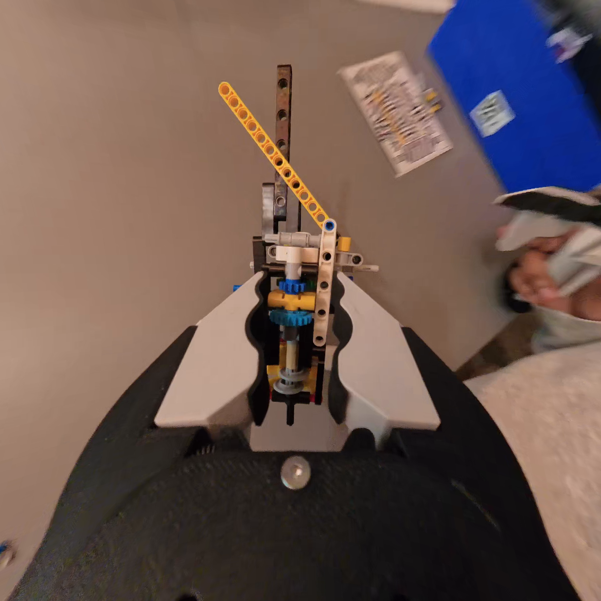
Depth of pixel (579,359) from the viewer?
251 mm.
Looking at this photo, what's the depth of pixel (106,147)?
216 mm.
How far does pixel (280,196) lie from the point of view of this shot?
151 mm.
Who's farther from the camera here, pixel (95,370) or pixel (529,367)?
Pixel (529,367).
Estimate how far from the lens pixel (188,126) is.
241 mm.
